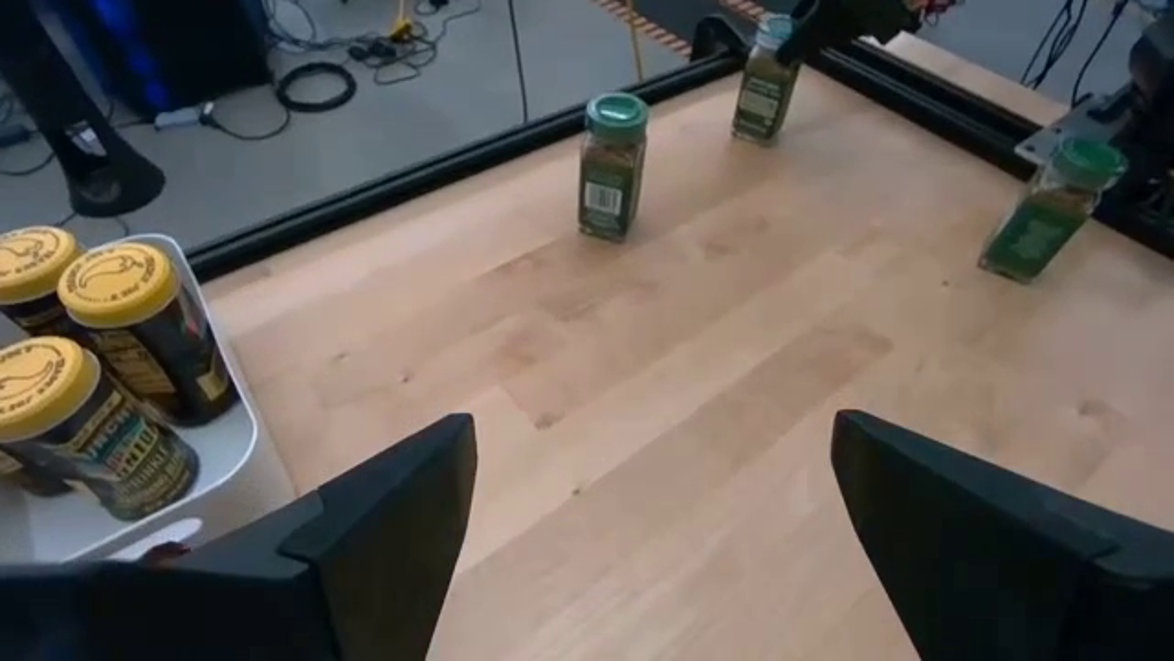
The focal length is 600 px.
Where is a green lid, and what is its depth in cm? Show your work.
Position in the image: (617, 111)
Opposite edges: (587, 117), (646, 117)
Apparent span = 646 - 587 = 59 px
Physical span ≈ 4.1 cm
Depth = focal length × physical span / apparent span = 600 × 4.1 / 59 = 41.7 cm
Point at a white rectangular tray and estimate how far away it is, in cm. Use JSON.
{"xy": [59, 529], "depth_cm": 32.3}
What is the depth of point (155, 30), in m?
1.86
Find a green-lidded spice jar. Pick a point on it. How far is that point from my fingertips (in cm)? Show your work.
Where the fingertips would meet: at (646, 441), depth ≈ 11.0 cm
Green-lidded spice jar: at (609, 166), depth ≈ 43.8 cm
Ahead = object depth - fingertip depth = 43.8 - 11.0 = 32.8 cm
Right of the fingertips ≈ 0.3 cm
Down from the fingertips ≈ -14.5 cm
Distance = √(ahead² + right² + down²) = √(32.8² + 0.3² + (-14.5)²) = 35.9 cm
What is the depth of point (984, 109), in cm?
61.5
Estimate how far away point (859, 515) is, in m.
0.10
